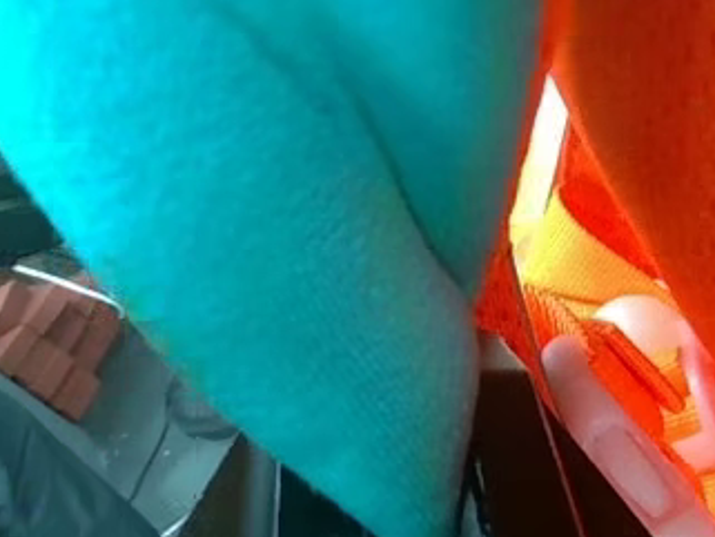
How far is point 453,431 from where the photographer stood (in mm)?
65

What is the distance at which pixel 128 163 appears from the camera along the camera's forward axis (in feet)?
0.181

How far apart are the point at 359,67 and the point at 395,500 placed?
31 mm

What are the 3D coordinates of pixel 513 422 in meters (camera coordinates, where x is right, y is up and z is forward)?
(0.012, -0.012, 0.071)

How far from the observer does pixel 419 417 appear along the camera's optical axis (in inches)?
2.48

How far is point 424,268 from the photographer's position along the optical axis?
6.2cm

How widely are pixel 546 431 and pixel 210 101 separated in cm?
3.7

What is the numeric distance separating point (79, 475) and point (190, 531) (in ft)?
2.753

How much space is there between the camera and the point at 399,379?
6.2 cm

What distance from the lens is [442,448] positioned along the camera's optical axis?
65mm

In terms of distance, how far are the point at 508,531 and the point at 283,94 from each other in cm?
3.4

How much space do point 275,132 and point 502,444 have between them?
30 mm

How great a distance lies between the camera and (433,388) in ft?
0.208

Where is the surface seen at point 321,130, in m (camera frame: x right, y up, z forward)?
(-0.002, 0.009, 0.057)

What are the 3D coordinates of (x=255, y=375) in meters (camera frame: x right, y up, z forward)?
(-0.007, -0.007, 0.060)

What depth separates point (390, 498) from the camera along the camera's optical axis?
0.064m

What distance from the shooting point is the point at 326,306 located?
0.058 metres
